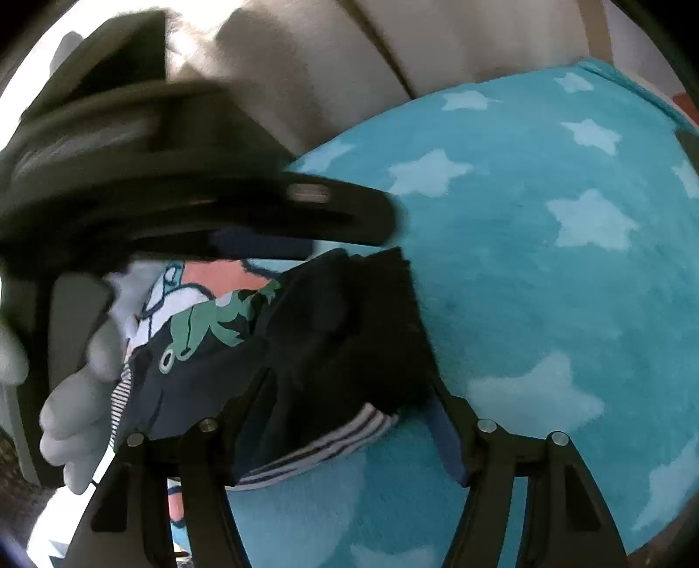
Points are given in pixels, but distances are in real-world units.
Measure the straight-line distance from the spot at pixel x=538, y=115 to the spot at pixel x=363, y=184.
16 centimetres
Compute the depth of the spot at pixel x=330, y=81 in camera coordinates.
21 centimetres
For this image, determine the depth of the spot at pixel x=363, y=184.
19 centimetres
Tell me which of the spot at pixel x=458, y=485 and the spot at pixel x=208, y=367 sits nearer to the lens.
The spot at pixel x=458, y=485
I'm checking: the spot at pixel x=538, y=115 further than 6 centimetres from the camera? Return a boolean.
True
